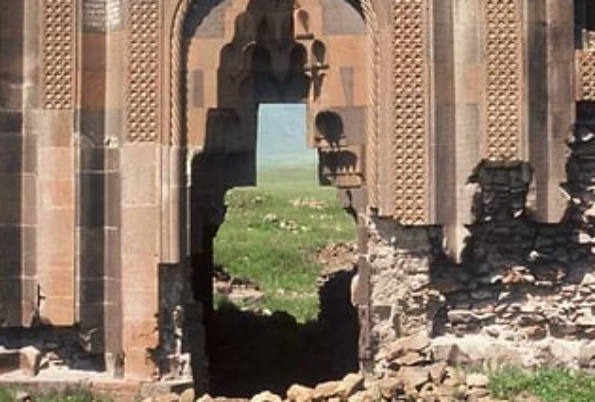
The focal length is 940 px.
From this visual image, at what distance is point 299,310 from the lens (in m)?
14.1

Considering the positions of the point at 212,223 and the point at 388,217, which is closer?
the point at 388,217

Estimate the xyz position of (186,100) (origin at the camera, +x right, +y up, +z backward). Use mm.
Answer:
(-1031, 929, -8719)

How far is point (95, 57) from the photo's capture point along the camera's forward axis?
884 centimetres

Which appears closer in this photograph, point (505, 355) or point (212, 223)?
point (505, 355)

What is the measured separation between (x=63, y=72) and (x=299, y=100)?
7.54 feet

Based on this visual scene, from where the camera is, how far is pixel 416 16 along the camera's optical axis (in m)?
8.37

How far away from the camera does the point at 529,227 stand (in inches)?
332

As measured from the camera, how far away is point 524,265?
333 inches

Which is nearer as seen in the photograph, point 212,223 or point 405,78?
point 405,78

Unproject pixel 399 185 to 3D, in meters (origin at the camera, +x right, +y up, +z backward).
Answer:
(0.91, 0.14, -8.40)

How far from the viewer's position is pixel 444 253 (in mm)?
8401

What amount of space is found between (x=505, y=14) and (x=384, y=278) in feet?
8.59

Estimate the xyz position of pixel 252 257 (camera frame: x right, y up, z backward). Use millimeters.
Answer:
(-892, -1115, -18809)

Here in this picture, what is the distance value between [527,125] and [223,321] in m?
5.34

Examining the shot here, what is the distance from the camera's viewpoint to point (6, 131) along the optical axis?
8.97 m

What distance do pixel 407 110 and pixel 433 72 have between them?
0.41 metres

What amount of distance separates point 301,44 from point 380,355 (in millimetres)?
2940

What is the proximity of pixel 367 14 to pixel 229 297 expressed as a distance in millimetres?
7665

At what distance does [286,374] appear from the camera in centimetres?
1053

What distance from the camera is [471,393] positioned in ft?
25.4
